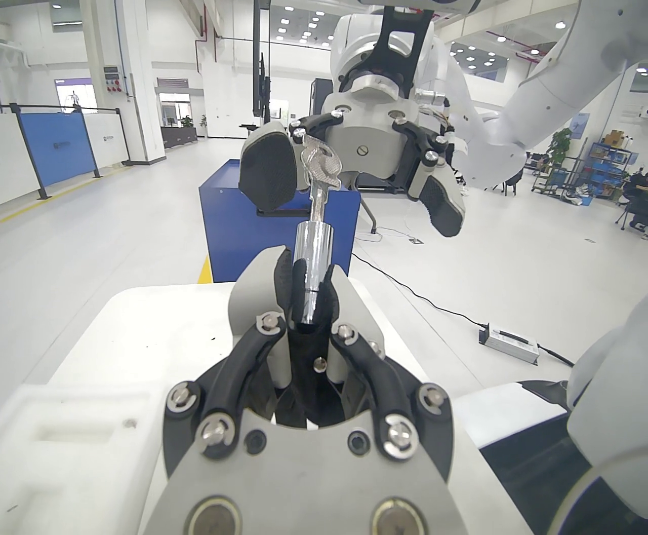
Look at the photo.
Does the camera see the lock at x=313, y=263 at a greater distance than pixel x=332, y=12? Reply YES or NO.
NO
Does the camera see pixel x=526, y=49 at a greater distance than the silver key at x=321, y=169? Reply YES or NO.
YES
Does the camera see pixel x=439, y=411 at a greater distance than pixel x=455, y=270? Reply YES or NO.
NO
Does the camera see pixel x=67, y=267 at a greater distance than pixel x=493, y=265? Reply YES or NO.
NO
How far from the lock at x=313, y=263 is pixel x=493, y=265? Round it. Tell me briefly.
Close to 2.7 metres.
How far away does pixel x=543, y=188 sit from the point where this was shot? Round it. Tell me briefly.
Roughly 5.1 metres from the viewpoint.
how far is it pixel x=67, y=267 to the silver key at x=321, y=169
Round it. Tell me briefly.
About 2.4 metres.
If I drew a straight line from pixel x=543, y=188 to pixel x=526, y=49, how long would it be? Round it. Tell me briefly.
Just about 3.3 metres.
